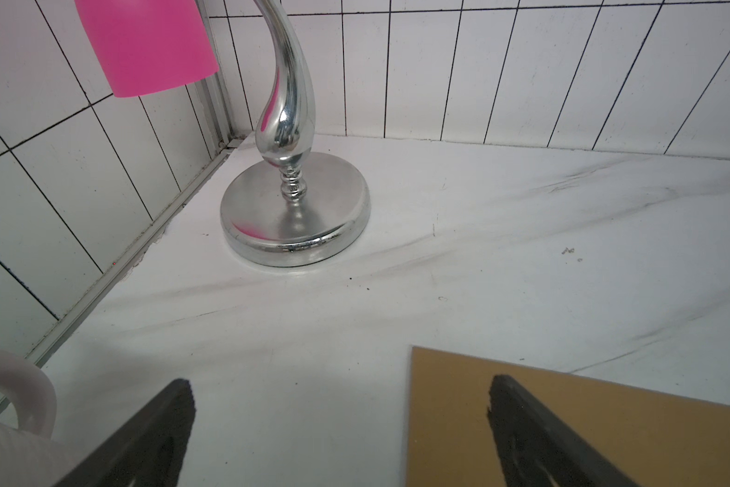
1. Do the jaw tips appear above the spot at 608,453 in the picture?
Yes.
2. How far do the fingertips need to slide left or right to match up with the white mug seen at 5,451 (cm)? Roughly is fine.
12 cm left or so.
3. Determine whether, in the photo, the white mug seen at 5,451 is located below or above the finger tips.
The white mug seen at 5,451 appears below the finger tips in the photo.
